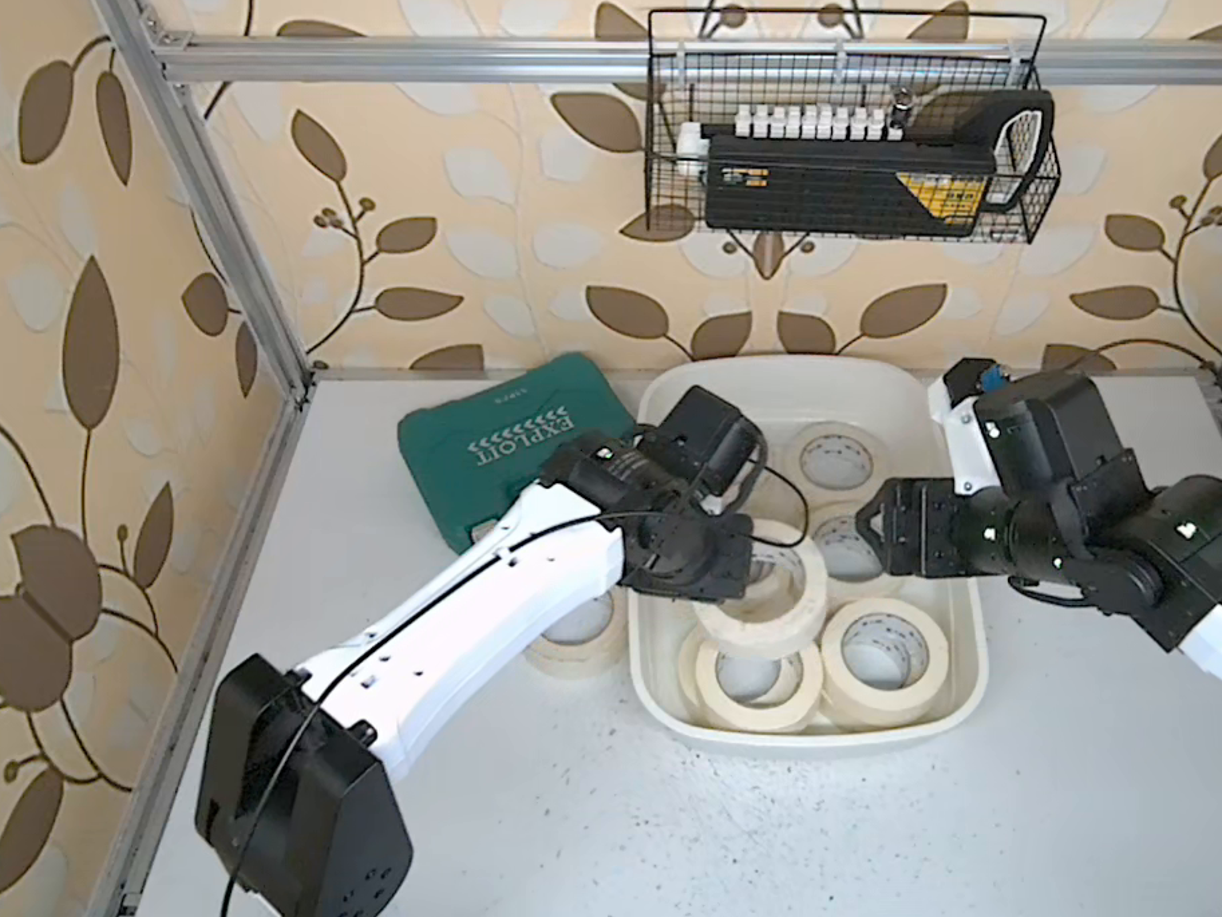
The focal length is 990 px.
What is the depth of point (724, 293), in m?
1.17
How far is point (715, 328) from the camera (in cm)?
121.6
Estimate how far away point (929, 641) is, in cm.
91.2
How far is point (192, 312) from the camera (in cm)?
104.8
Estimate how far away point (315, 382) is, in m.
1.26
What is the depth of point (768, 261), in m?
1.14
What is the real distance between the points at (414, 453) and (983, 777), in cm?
69.2
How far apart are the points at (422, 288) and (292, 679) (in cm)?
77.6
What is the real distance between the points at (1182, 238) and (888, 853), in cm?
75.3
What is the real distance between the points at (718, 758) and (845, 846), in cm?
13.7
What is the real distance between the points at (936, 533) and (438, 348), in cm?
79.5
